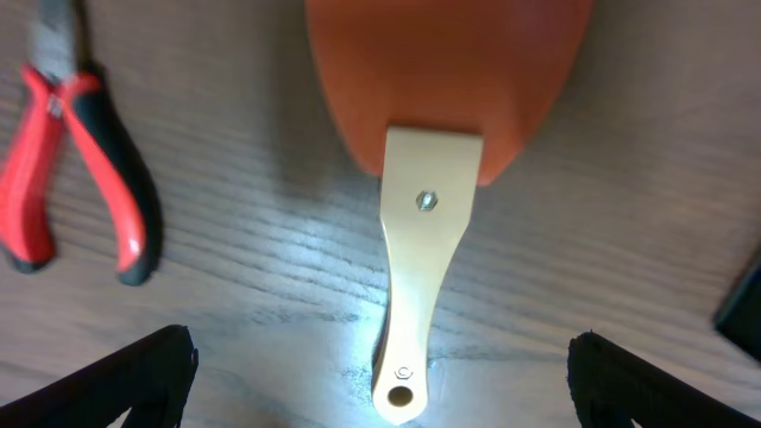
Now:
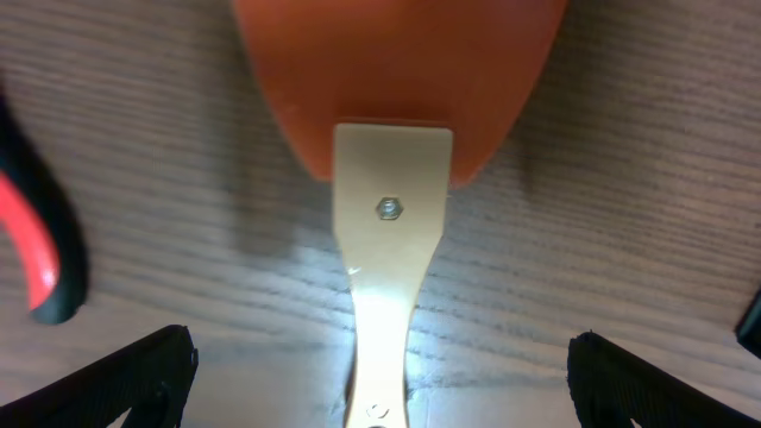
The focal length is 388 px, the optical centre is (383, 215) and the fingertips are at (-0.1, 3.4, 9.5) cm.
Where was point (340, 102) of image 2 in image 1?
[392, 110]
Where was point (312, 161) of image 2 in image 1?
[364, 157]
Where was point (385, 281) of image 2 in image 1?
[418, 264]
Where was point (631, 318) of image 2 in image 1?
[624, 306]
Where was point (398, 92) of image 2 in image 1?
[440, 104]
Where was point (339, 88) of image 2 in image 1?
[392, 99]
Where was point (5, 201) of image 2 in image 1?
[105, 180]
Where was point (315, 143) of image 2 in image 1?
[368, 143]
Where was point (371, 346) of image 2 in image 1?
[401, 320]
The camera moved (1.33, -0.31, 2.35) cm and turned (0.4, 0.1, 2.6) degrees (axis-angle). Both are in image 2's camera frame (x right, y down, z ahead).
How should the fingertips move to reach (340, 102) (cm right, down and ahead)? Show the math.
In image 1: (392, 110)
Lens distortion: small
Without the rotation = (392, 110) rotated by (-0.4, -0.1, -2.6) degrees = (387, 113)
Disparity in x = 387 - 340 = 47 px
Pixels from centre = 387 - 383 = 4 px
Depth = (focal length * move right - pixels from centre * move ahead) / disparity = (388 * 1.33 - 4 * 2.35) / 47 = (516.04 - 9.4) / 47 = 506.64 / 47 = 10.8 cm
Right of the camera = (x - centre x) * depth / focal length = (340 - 383) * 10.8 / 388 = -1.2 cm
Down from the camera = (y - centre y) * depth / focal length = (102 - 215) * 10.8 / 388 = -3.1 cm
From the fingertips = (right, down, depth) - fingertips = (-1.2, -3.1, 10.8) - (-0.1, 3.4, 9.5) = (-1.1, -6.5, 1.3) cm
If I closed now, would that point be between the fingertips? no
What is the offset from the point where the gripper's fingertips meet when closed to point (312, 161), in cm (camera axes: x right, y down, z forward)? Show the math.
In image 1: (364, 157)
Lens distortion: small
Without the rotation = (364, 157) rotated by (-0.4, -0.1, -2.6) degrees = (361, 161)
Disparity in x = 361 - 312 = 49 px
Pixels from centre = 361 - 383 = -22 px
Depth = (focal length * move right - pixels from centre * move ahead) / disparity = (388 * 1.33 - (-22) * 2.35) / 49 = (516.04 - (-51.7)) / 49 = 567.74 / 49 = 11.6 cm
Right of the camera = (x - centre x) * depth / focal length = (312 - 383) * 11.6 / 388 = -2.1 cm
Down from the camera = (y - centre y) * depth / focal length = (161 - 215) * 11.6 / 388 = -1.6 cm
From the fingertips = (right, down, depth) - fingertips = (-2.1, -1.6, 11.6) - (-0.1, 3.4, 9.5) = (-2.0, -5.0, 2.1) cm
If I closed now, would that point be between the fingertips? no
